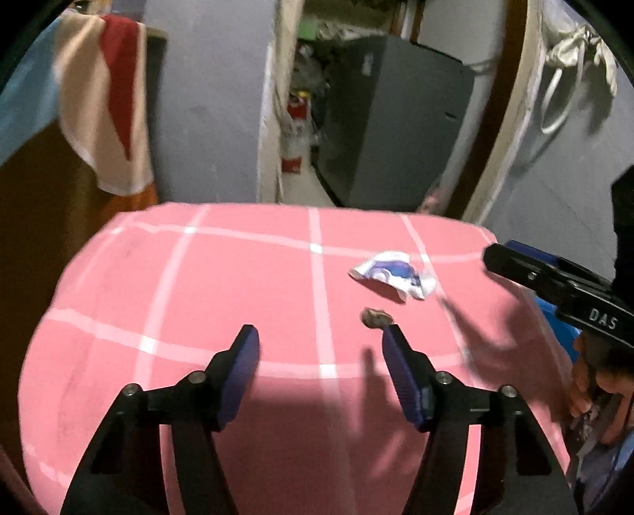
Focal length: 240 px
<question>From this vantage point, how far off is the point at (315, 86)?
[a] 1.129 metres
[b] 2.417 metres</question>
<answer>[a]</answer>
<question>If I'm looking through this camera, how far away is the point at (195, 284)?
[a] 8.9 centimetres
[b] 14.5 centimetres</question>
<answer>[b]</answer>
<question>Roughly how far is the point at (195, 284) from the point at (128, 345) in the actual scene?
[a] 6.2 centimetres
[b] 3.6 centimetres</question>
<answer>[a]</answer>
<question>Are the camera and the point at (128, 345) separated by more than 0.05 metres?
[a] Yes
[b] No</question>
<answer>[a]</answer>
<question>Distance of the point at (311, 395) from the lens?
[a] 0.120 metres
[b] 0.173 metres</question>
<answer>[a]</answer>
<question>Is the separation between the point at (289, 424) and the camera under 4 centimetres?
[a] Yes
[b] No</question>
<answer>[b]</answer>
